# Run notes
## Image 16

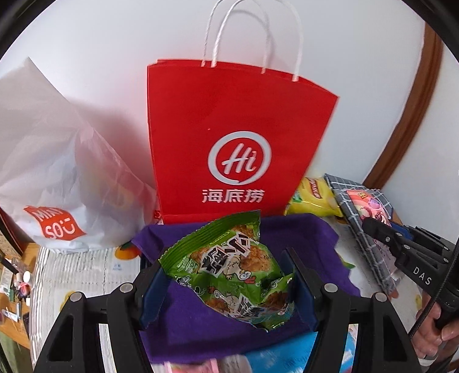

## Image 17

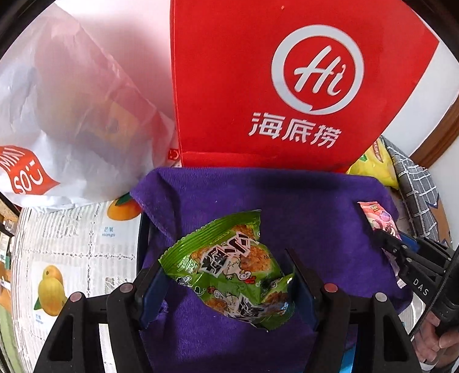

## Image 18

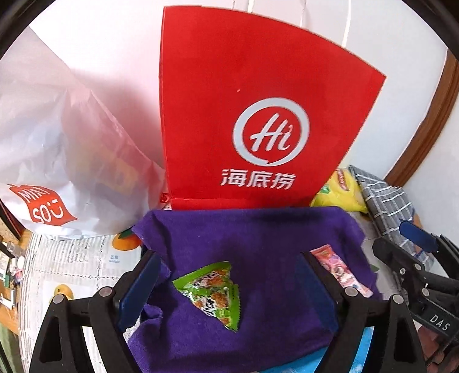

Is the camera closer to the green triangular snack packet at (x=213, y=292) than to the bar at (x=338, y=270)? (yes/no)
yes
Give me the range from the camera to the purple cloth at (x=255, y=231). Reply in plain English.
The depth is 10.8 inches.
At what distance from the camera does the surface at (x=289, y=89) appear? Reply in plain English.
That's 6.0 inches.
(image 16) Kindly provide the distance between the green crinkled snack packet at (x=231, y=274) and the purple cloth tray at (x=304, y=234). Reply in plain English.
Just about 12.3 inches.
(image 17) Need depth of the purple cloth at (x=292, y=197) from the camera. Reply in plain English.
8.8 inches, roughly.
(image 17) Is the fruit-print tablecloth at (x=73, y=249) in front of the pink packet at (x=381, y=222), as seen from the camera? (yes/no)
yes
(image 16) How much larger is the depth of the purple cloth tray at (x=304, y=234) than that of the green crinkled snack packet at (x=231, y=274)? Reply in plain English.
Just about 10.5 inches.
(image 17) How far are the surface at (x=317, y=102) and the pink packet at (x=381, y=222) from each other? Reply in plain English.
Approximately 6.9 inches.
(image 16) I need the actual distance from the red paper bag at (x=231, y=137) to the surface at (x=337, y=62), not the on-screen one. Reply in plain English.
11.1 inches
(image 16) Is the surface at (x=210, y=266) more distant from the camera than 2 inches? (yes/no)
yes
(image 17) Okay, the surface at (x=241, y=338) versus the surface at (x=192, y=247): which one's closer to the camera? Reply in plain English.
The surface at (x=192, y=247) sits closer.
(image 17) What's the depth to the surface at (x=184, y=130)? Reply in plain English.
Looks like 6.4 inches.
